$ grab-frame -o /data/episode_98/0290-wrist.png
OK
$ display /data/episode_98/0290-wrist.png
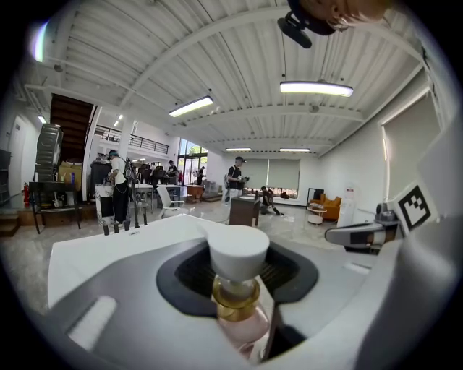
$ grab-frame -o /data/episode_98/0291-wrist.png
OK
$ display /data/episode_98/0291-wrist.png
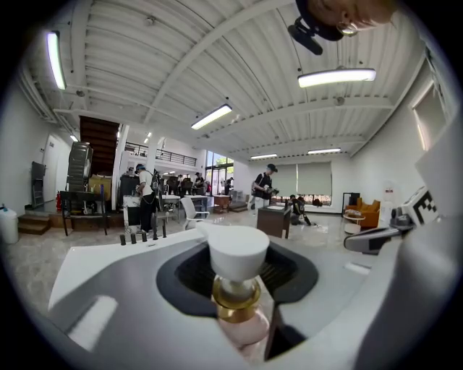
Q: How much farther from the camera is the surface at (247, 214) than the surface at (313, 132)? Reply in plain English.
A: Around 6.0 feet deeper.
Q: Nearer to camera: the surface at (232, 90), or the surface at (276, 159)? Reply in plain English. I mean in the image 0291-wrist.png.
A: The surface at (232, 90) sits closer.
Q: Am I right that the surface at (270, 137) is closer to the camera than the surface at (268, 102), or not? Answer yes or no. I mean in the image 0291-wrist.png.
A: No.
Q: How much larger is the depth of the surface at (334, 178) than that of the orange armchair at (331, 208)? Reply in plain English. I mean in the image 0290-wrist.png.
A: by 1.9 feet
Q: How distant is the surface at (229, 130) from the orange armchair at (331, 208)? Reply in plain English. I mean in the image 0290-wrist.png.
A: They're about 14.1 feet apart.
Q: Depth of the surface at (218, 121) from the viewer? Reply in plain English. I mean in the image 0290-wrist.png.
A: Depth: 8.6 feet.
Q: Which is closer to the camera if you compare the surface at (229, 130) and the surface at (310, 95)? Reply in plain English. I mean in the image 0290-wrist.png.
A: Pretty sure it's the surface at (310, 95).
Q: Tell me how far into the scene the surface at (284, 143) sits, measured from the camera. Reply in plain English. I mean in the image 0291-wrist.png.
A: 12.1 feet from the camera.
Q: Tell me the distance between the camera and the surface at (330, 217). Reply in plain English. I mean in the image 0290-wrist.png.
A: Looks like 9.2 feet.
